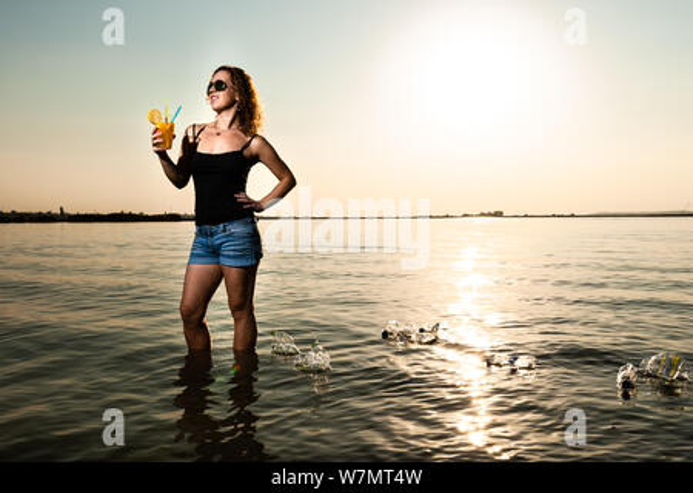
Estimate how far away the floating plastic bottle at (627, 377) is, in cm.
583.2
